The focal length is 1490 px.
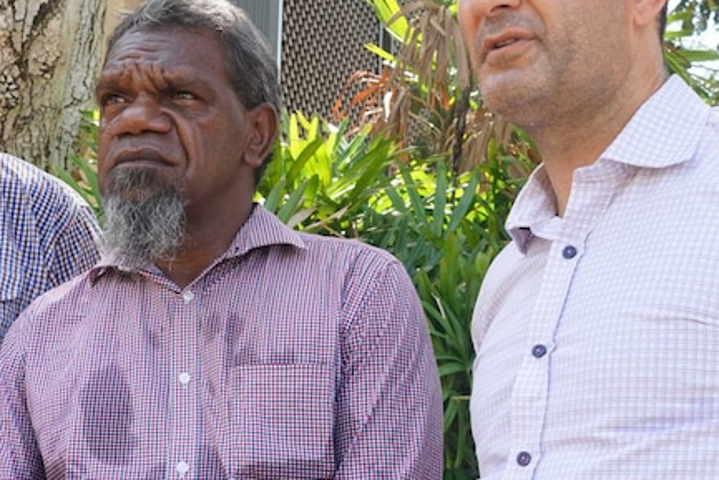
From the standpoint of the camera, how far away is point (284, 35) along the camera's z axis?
1168 centimetres

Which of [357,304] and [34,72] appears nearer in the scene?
[357,304]

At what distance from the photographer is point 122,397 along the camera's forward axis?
2.61 metres

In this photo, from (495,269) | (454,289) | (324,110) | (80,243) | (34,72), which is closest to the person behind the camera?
(495,269)

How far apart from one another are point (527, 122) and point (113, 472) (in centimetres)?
92

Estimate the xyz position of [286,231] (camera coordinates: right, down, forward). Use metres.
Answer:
(-0.14, -0.02, 2.78)

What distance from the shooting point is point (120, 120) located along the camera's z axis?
2.81 m

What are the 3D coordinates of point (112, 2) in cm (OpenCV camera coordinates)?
(-161, -154, 962)

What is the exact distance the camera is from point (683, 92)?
7.74 ft

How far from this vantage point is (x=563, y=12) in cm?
236

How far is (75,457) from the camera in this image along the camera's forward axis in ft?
8.41

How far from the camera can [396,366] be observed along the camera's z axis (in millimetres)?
2601

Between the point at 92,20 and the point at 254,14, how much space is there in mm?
4969

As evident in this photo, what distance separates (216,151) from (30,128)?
2.28 meters

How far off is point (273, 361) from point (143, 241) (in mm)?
335

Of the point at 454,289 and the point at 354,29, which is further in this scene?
the point at 354,29

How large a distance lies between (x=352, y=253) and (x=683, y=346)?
844mm

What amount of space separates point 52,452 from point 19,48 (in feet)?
8.51

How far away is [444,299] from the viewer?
374cm

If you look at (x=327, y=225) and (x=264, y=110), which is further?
(x=327, y=225)

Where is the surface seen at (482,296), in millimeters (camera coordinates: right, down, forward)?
(212, 98, 2602)

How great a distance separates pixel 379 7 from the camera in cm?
646

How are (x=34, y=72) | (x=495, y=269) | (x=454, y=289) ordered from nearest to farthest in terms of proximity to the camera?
(x=495, y=269), (x=454, y=289), (x=34, y=72)
